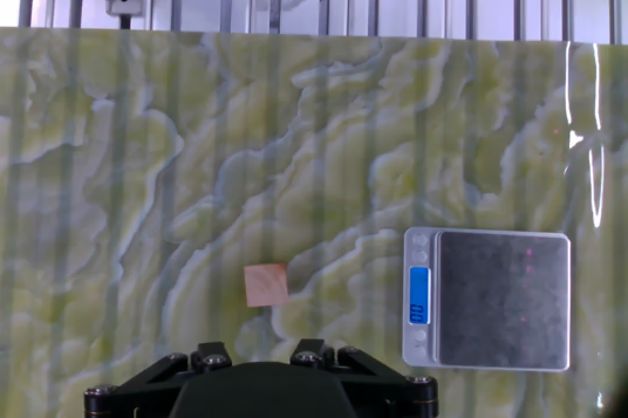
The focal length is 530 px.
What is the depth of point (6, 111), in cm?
42.4
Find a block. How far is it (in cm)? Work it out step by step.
Position in the image: (266, 288)
Edge pixels: (264, 265), (267, 305)
Size in pixels = sqrt((267 - 264)^2 + (305 - 265)^2) = 40 px
Actual size ≈ 2.9 cm
Distance = focal length * actual size / size in pixels = 530 * 2.9 / 40 = 38.4 cm
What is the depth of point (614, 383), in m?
0.42
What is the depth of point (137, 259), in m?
0.42
